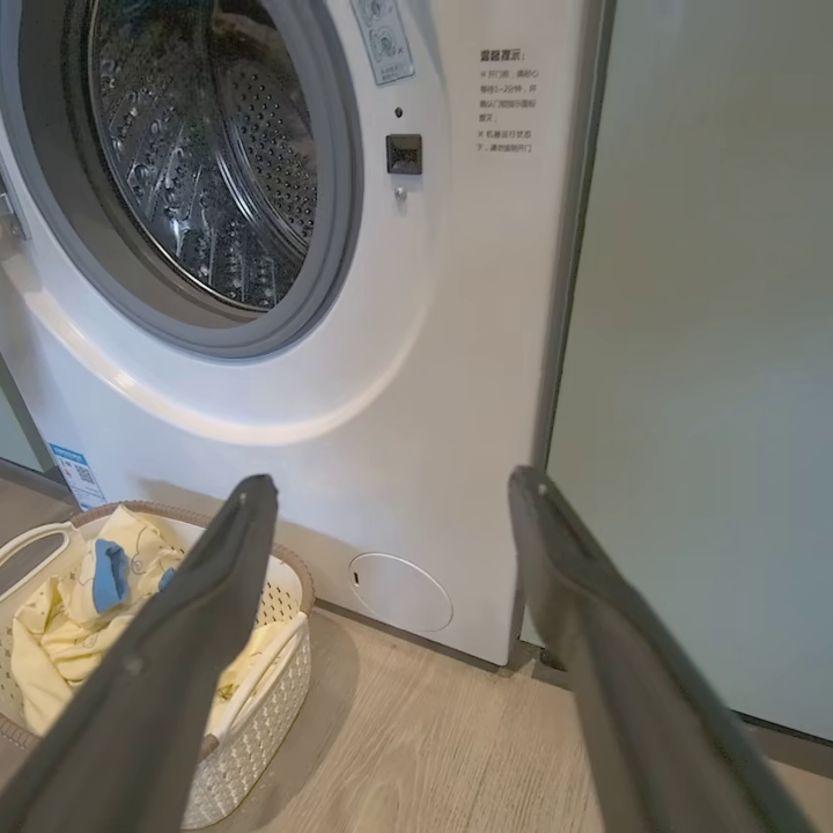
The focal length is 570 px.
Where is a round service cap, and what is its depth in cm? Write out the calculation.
Position in the image: (400, 591)
Edges: (348, 572), (452, 613)
Size in pixels = √((452 - 348)² + (613 - 572)²) = 112 px
Real size ≈ 11.1 cm
Depth = focal length · real size / size in pixels = 570 · 11.1 / 112 = 56.5 cm
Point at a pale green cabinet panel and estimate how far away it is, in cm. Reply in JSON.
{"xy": [813, 348], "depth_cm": 28.7}
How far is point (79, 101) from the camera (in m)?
0.477
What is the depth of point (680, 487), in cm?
36.3
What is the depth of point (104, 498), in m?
0.726
